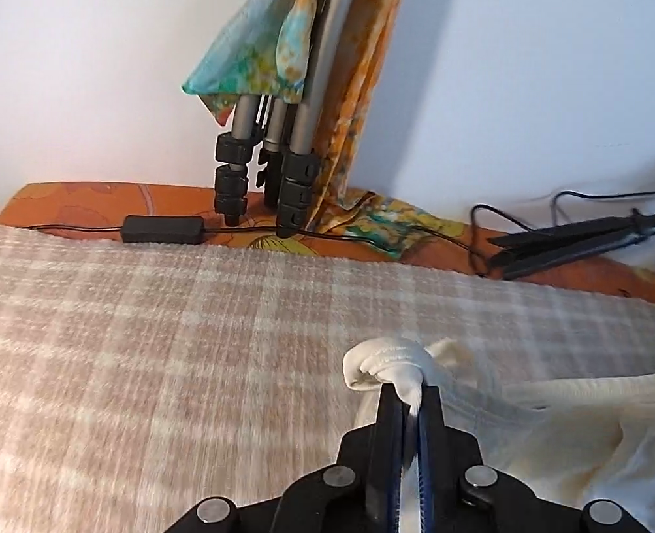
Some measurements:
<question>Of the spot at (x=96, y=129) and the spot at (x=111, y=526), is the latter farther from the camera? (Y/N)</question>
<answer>N</answer>
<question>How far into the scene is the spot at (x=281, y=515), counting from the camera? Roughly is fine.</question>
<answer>roughly 63 mm</answer>
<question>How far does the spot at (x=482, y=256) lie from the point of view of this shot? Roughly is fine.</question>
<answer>roughly 298 mm</answer>
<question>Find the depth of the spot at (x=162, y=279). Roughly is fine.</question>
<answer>roughly 230 mm</answer>
